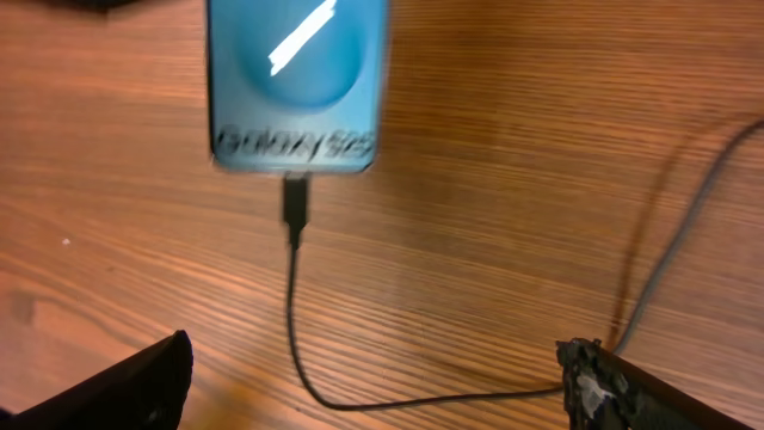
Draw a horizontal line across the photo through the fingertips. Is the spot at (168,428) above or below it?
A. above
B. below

B

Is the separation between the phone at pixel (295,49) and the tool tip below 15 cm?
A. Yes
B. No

A

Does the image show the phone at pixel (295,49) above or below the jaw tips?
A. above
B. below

A

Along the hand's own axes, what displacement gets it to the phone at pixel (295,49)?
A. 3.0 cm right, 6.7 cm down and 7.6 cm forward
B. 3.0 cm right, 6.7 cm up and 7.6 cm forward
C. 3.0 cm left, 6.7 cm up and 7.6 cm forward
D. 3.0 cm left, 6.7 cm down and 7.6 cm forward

C

